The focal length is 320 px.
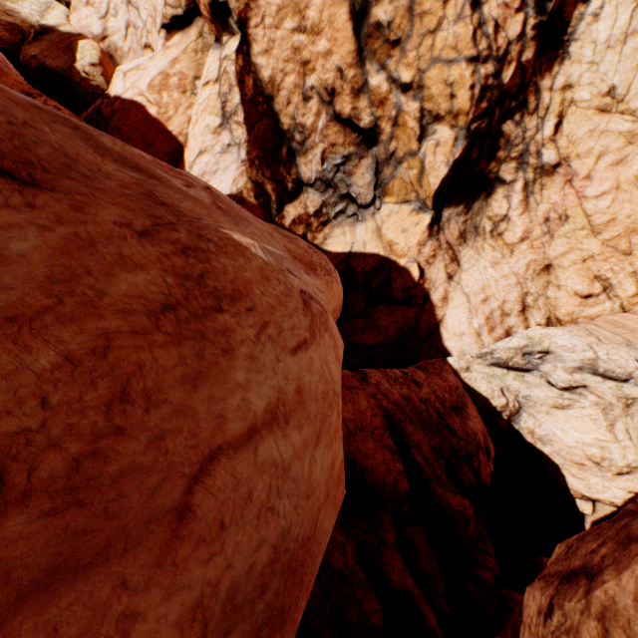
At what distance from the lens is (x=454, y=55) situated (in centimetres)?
1219

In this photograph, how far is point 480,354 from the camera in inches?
515

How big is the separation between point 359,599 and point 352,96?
59.3 feet

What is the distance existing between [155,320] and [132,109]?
840 inches

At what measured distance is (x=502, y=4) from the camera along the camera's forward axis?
11.6m

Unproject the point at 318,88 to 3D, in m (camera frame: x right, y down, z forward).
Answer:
(-0.02, -10.86, 15.02)

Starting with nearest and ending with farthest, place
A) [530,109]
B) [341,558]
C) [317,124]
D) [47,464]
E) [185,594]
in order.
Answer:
[47,464] → [185,594] → [341,558] → [530,109] → [317,124]

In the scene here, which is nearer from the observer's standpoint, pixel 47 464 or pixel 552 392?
pixel 47 464

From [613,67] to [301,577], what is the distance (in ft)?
65.7

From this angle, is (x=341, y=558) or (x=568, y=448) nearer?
(x=341, y=558)

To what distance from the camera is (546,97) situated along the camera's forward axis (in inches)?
523

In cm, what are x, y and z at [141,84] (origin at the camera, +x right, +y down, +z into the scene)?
(-996, -1314, 1786)

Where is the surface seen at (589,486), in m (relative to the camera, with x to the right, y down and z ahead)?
(9.91, 6.15, 11.68)

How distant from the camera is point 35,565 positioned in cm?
120

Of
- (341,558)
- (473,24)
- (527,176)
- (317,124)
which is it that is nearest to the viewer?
(341,558)

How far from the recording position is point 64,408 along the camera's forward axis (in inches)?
58.9

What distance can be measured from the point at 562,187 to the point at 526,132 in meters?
2.94

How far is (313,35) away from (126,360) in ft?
57.4

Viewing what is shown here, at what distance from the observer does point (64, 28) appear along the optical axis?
29.7m

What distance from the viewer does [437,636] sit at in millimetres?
7906

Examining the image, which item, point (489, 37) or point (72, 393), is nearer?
point (72, 393)

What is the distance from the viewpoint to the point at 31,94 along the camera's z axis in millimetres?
11547

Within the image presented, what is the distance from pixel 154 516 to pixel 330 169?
18.1 m
